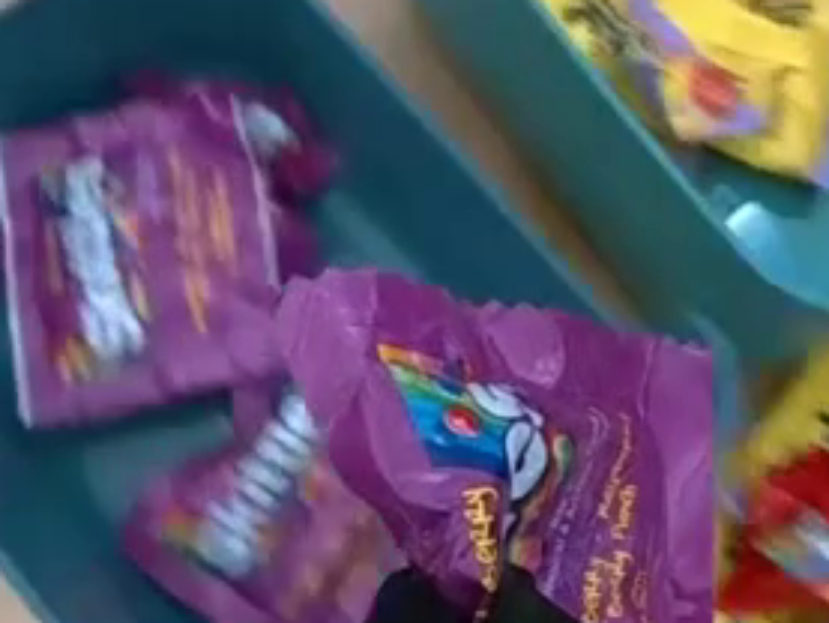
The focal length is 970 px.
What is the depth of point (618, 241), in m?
0.269
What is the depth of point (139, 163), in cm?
26.3
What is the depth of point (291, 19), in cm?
26.0
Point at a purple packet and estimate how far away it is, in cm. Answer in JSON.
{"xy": [133, 199], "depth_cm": 26.1}
